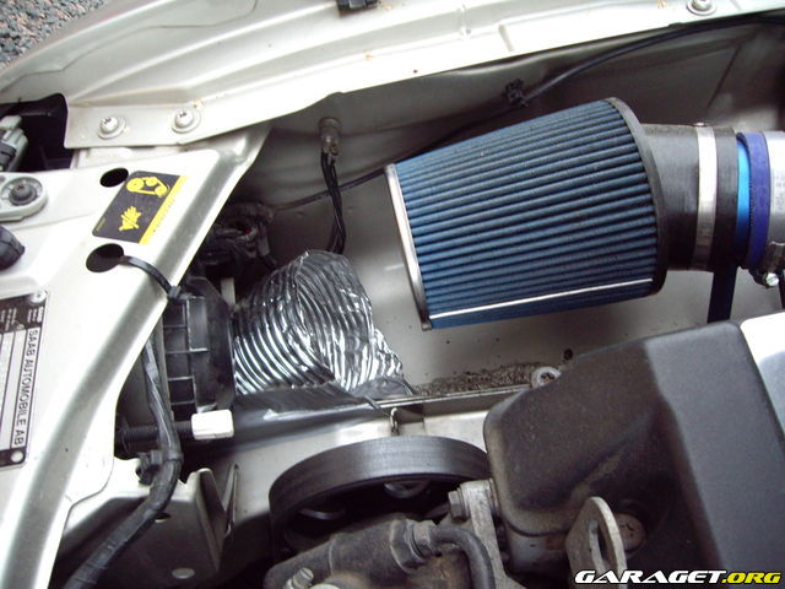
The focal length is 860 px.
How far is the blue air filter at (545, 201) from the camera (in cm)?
56.8
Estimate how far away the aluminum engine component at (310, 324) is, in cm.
62.5
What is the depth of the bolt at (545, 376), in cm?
58.5
